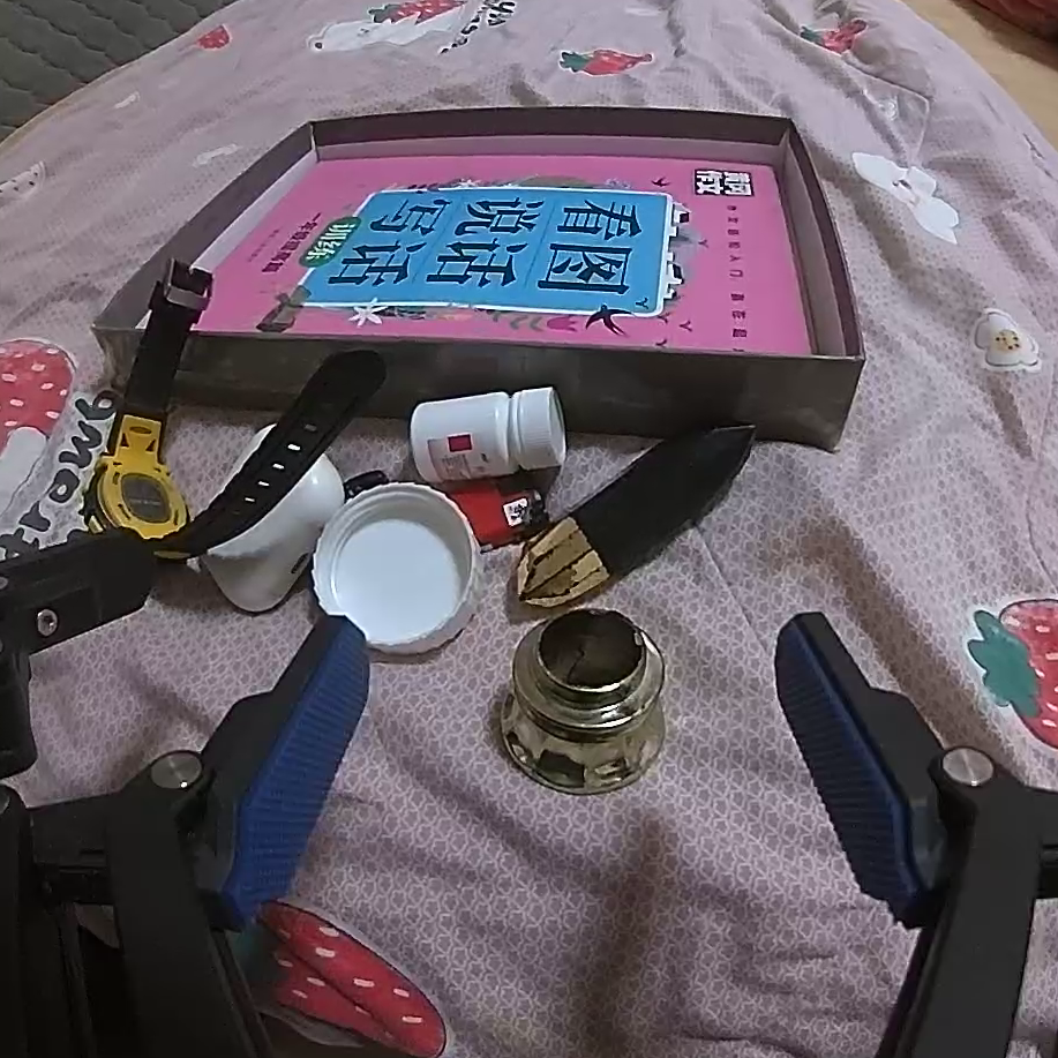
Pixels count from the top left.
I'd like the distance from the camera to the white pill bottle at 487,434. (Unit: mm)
218 mm

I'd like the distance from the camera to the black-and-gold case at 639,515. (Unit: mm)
208 mm

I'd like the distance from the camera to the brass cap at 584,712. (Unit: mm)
156 mm

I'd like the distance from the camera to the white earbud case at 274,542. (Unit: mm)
202 mm

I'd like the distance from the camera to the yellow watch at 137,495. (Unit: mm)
217 mm

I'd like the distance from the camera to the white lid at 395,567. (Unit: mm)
207 mm

